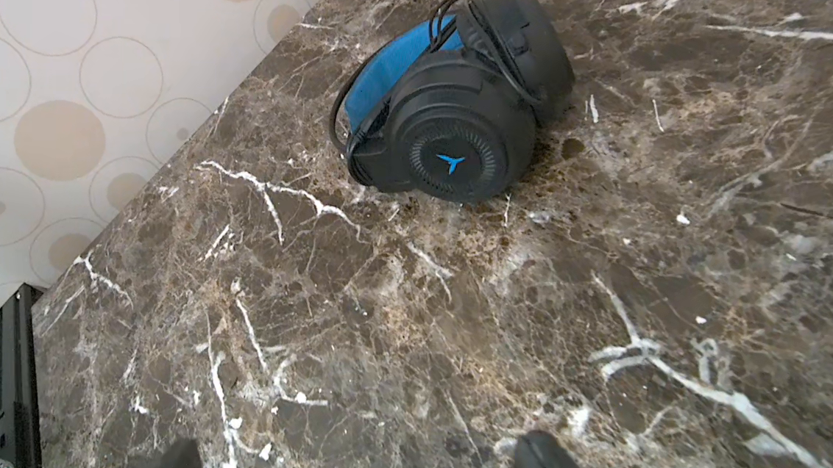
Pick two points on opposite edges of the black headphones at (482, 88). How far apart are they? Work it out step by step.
Physical span ~ 17.2 cm
Edges: (358, 182), (555, 34)
Span in the image = sqrt((555 - 358)**2 + (182 - 34)**2) = 246 px
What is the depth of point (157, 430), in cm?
40.2
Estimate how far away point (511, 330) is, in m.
0.297
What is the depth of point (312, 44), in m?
0.650
